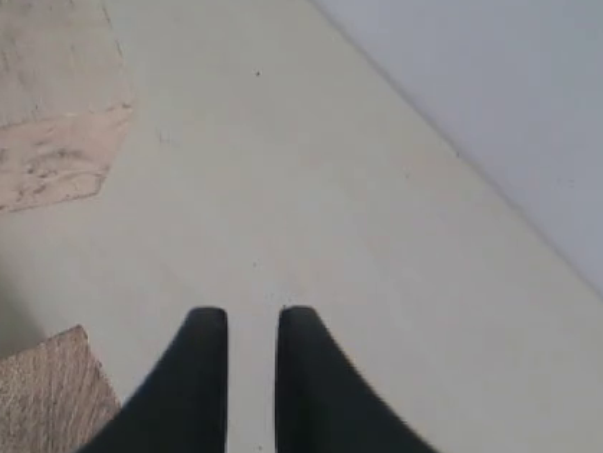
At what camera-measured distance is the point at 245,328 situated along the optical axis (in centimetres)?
32.3

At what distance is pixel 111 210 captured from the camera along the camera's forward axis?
0.318 m

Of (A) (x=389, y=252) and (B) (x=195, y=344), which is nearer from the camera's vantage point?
(B) (x=195, y=344)

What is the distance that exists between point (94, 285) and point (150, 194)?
5.2 centimetres

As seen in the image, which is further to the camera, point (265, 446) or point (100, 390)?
point (265, 446)

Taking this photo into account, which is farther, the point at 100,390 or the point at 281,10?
the point at 281,10

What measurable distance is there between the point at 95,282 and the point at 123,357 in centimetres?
3.4

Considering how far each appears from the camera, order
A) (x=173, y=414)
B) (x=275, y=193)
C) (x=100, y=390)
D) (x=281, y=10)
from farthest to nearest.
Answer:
1. (x=281, y=10)
2. (x=275, y=193)
3. (x=100, y=390)
4. (x=173, y=414)

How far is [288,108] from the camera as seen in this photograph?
385 mm

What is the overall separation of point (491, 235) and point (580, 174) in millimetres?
58

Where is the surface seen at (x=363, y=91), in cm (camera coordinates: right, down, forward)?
(3.6, -7.9, 41.3)

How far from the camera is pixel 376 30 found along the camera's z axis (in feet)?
1.328

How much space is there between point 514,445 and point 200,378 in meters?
0.301

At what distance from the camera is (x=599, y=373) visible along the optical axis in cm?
40.0

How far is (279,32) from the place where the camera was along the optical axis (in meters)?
0.406

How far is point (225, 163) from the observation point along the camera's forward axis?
353 millimetres

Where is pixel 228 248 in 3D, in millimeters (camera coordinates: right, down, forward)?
(-35, 10, 335)

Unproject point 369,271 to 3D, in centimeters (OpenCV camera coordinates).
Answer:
(3.4, 2.2, 36.4)

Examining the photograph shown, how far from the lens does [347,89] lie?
40.8 cm

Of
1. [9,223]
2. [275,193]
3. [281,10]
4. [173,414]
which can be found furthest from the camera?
[281,10]

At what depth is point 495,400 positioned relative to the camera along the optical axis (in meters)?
0.365

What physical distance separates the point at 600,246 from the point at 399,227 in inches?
4.28

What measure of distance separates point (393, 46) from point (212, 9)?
10.6 centimetres
